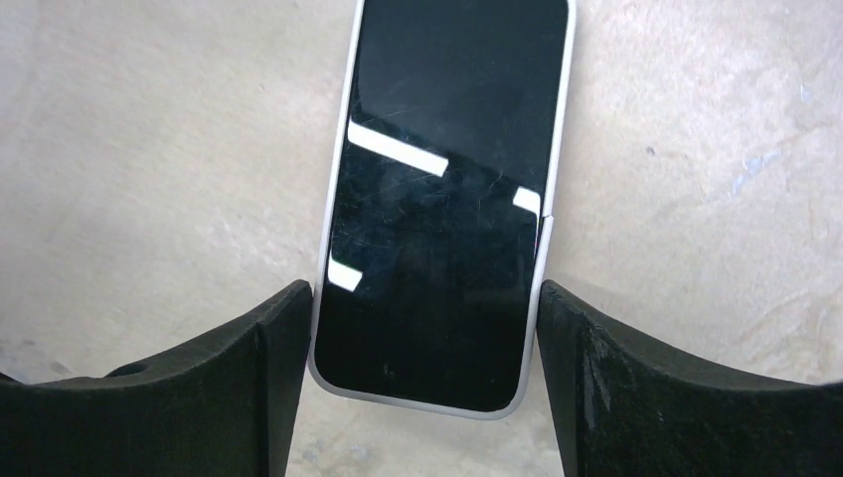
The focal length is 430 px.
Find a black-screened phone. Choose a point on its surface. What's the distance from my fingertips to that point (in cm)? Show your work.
Where the fingertips would meet: at (424, 289), depth ≈ 15.0 cm
Black-screened phone: at (447, 199), depth ≈ 14.0 cm
Ahead = object depth - fingertip depth = 14.0 - 15.0 = -1.0 cm
Right of the fingertips ≈ 0.8 cm
Down from the fingertips ≈ -3.0 cm
Total distance = √(ahead² + right² + down²) = √((-1.0)² + 0.8² + (-3.0)²) = 3.3 cm
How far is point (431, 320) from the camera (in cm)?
14.1
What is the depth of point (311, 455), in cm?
20.0
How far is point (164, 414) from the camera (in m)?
0.063
